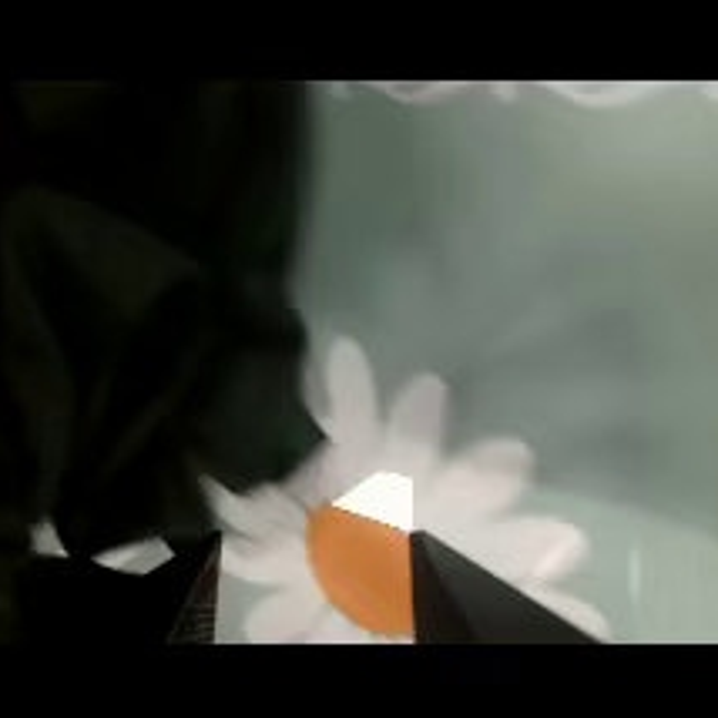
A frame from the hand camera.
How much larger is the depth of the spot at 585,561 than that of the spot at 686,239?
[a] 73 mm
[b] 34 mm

b

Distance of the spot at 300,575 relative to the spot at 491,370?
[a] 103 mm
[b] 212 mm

a

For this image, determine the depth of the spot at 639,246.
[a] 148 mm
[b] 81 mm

a

